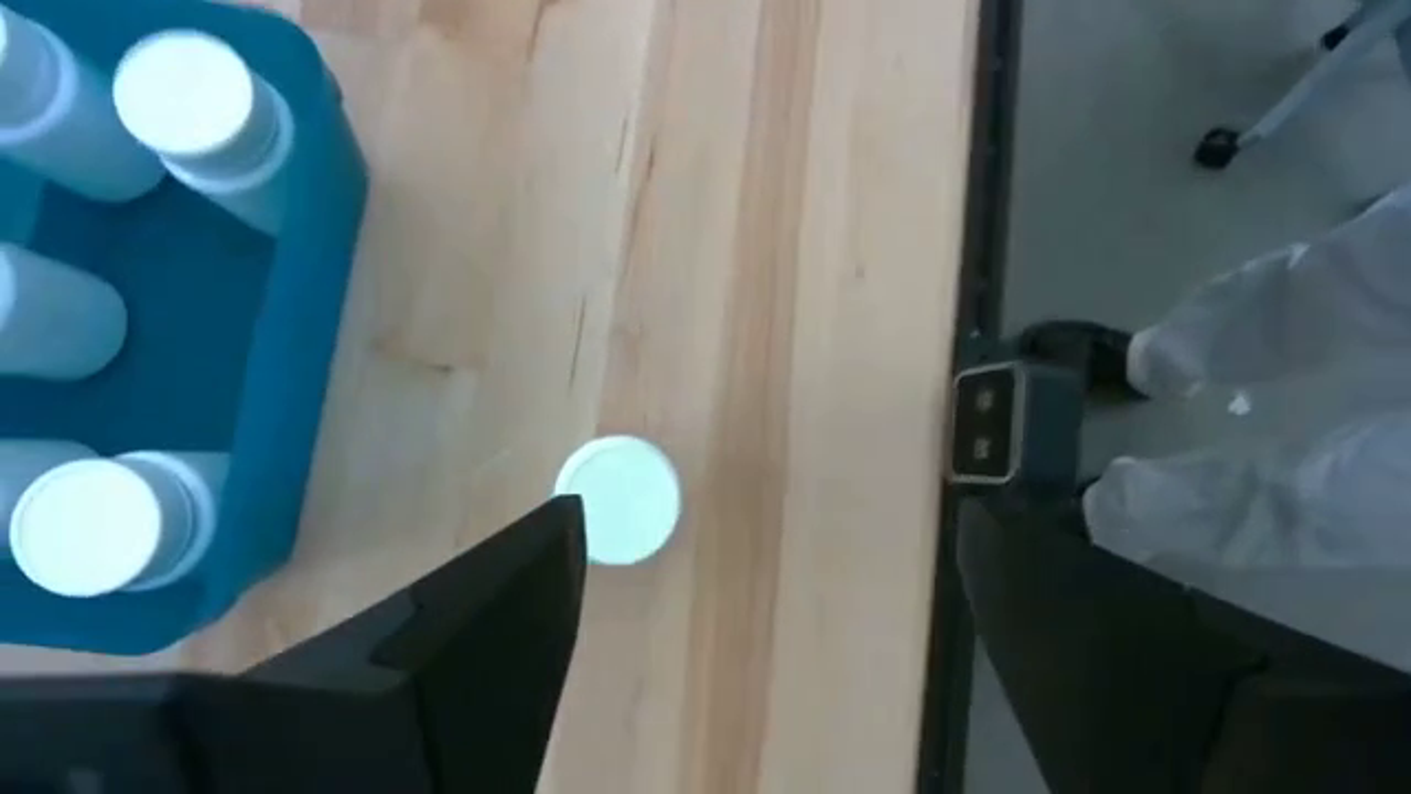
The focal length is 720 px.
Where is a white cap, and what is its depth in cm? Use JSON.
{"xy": [620, 473], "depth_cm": 20.7}
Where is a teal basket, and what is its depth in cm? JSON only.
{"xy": [212, 384], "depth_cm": 25.4}
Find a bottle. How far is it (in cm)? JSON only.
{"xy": [67, 140], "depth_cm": 21.5}
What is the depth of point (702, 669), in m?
0.273
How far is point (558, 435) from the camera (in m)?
0.273
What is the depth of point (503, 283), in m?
0.275
